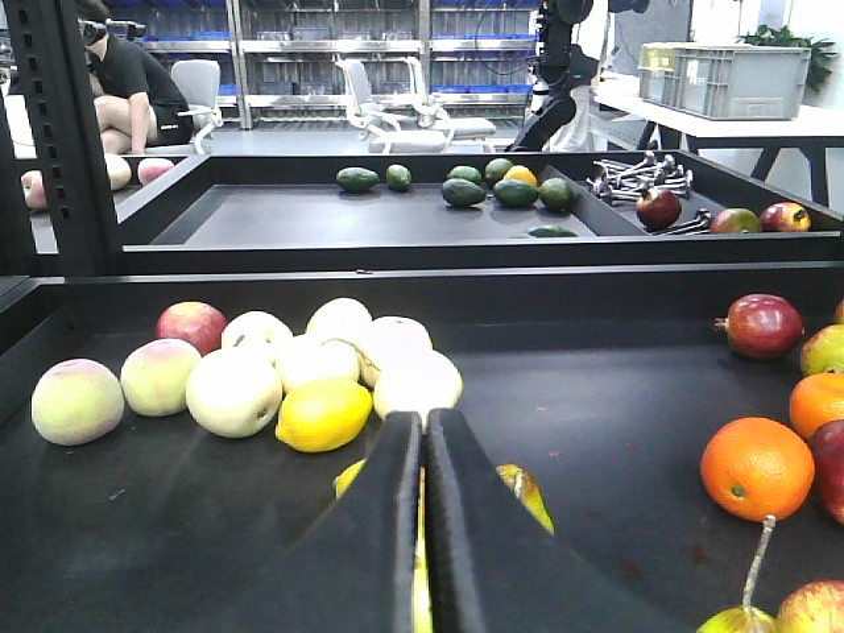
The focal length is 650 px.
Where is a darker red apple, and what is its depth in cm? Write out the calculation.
Pixel: (761, 323)
Endpoints: (743, 297), (782, 356)
Size in the image = sqrt((782 - 743)^2 + (356 - 297)^2) = 71 px
Actual size ≈ 7.7 cm
Depth = focal length * actual size / size in the image = 650 * 7.7 / 71 = 70.5 cm
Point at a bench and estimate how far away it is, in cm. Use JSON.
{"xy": [621, 409], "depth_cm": 66.3}
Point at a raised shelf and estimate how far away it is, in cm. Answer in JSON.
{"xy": [264, 216], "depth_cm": 131.8}
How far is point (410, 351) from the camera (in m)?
0.637
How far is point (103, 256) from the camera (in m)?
0.860
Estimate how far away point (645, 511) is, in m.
0.525
